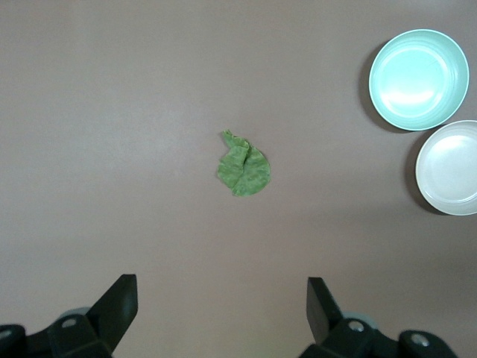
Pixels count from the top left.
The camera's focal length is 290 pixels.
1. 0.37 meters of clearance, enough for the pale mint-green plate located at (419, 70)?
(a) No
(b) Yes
(b)
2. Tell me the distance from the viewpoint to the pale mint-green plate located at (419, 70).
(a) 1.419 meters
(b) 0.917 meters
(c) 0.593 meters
(c)
